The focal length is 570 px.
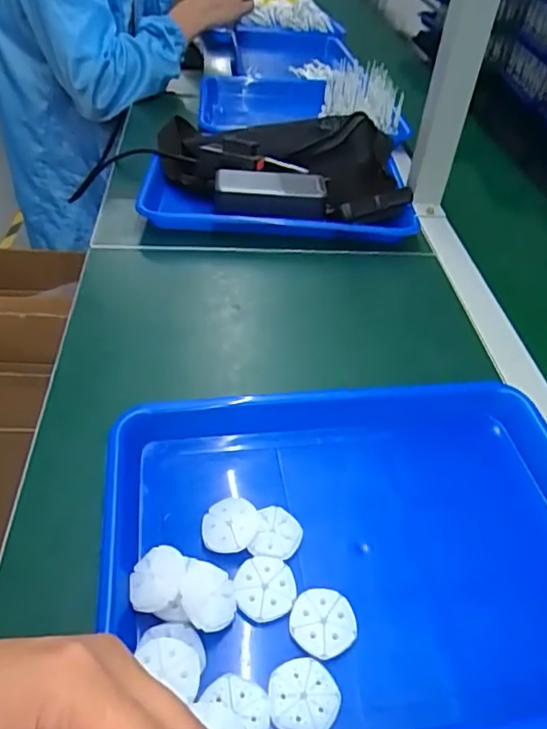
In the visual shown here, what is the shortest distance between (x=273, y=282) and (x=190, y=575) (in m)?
0.342

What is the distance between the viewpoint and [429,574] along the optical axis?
1.210 feet

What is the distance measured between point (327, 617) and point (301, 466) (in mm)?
117

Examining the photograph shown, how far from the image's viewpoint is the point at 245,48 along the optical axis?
1.238 m

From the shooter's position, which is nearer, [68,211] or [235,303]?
[235,303]

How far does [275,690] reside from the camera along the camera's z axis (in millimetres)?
306

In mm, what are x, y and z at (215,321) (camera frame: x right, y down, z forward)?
(-56, -42, 550)

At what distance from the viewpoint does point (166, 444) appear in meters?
0.433

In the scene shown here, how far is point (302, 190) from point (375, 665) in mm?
489

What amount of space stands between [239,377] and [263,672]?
23.9 cm

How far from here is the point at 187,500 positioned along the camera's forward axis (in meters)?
0.392

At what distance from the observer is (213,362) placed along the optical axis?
1.632 feet

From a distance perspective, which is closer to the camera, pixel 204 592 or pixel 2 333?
pixel 204 592

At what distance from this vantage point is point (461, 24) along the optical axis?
608mm

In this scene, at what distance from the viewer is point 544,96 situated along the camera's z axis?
42.21 inches

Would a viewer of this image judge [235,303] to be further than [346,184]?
No

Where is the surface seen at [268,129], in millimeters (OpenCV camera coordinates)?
(-7, -325, 779)

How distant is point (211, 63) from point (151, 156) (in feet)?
2.091

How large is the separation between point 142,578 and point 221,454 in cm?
11.3

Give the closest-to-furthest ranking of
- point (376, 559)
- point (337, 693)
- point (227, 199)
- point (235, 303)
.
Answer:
point (337, 693)
point (376, 559)
point (235, 303)
point (227, 199)

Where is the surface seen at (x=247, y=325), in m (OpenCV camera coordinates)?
(-0.025, -0.037, 0.539)

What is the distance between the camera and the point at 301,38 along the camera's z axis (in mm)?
1309

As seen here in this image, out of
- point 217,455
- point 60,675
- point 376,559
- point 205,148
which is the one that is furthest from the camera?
point 205,148
